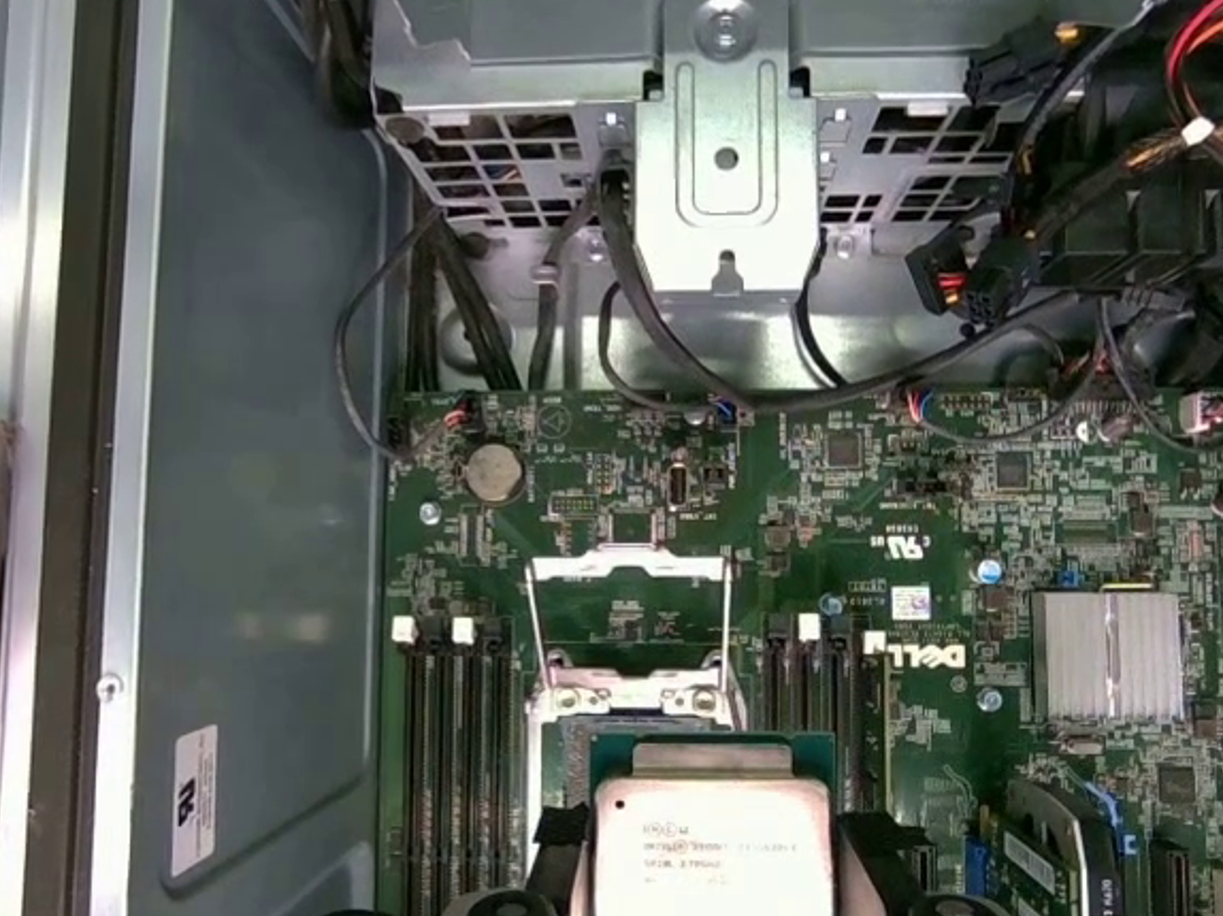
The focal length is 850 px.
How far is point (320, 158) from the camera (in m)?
0.248
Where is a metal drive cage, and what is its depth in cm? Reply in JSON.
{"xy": [716, 124], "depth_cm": 22.2}
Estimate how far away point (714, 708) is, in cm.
28.4
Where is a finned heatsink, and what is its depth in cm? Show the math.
Location: (1111, 652)
Edges: (1034, 656), (1181, 656)
Size in pixels = 1181 - 1034 = 147 px
Actual size ~ 4.7 cm
Distance from the camera = focal length * actual size / size in pixels = 850 * 4.7 / 147 = 27.2 cm
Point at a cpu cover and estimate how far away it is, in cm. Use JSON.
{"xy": [680, 567], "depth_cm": 29.5}
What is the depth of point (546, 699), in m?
0.290
